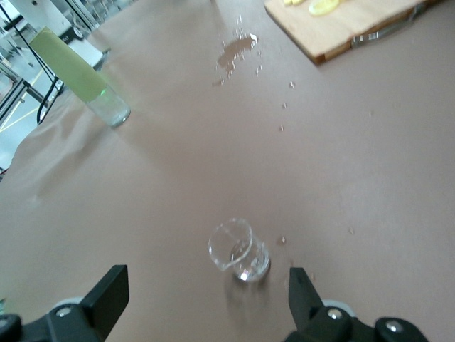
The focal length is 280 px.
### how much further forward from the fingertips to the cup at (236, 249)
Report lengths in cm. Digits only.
15.8

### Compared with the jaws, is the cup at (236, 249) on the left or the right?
right

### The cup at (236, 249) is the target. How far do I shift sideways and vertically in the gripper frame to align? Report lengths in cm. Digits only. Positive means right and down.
(2.1, 5.1)

